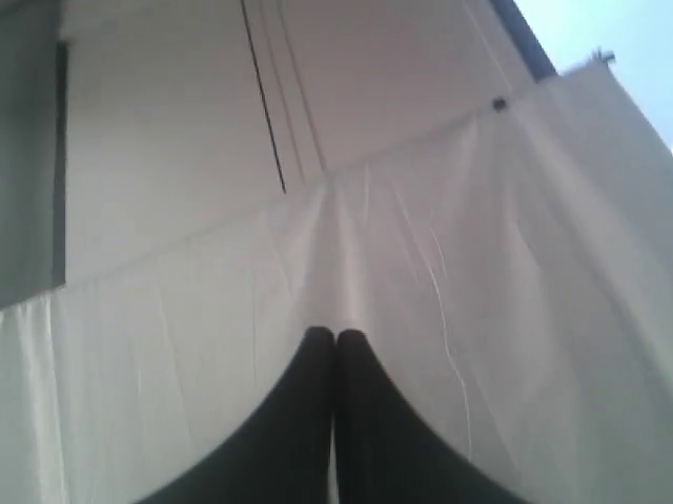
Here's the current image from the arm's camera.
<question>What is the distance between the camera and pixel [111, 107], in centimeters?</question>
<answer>41.0cm</answer>
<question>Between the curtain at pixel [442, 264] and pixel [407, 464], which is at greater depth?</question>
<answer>the curtain at pixel [442, 264]</answer>
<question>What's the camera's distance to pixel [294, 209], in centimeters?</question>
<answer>31.5cm</answer>
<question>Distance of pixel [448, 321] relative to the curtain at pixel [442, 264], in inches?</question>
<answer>1.2in</answer>
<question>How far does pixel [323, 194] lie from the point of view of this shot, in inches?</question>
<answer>12.3in</answer>
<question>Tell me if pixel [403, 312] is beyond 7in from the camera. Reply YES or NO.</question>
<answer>YES</answer>
